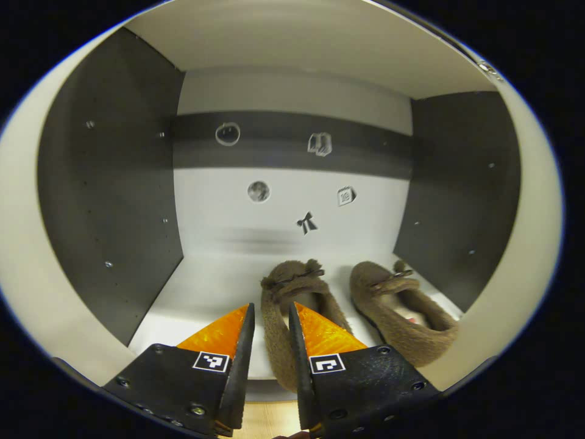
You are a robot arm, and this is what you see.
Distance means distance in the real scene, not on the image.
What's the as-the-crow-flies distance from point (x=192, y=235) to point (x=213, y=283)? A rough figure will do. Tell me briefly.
About 129 mm.
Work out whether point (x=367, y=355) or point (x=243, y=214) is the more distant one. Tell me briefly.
That would be point (x=243, y=214).
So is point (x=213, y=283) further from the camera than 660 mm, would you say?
no
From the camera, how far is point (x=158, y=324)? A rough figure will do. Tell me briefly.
It's about 179 mm away.
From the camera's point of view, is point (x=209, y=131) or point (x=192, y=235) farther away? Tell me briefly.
Point (x=192, y=235) is farther.
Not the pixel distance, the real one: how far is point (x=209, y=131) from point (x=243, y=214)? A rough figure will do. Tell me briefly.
approx 191 mm
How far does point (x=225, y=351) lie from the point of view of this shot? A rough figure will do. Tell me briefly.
71 mm from the camera.
